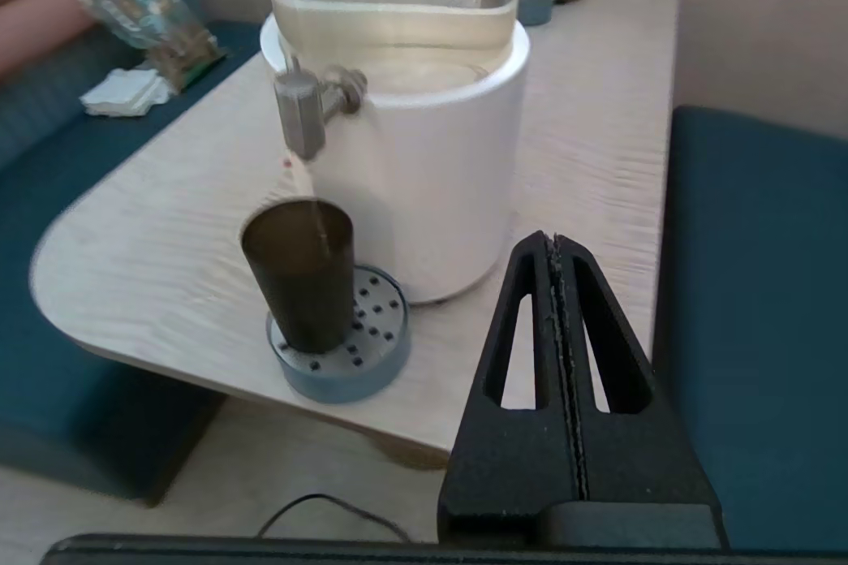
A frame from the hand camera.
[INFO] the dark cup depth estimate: 392 millimetres.
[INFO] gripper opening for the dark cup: 66 millimetres.
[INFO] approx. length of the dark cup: 122 millimetres.
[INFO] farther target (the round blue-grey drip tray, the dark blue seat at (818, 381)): The dark blue seat.
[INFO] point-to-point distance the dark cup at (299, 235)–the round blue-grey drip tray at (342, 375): 119 millimetres.
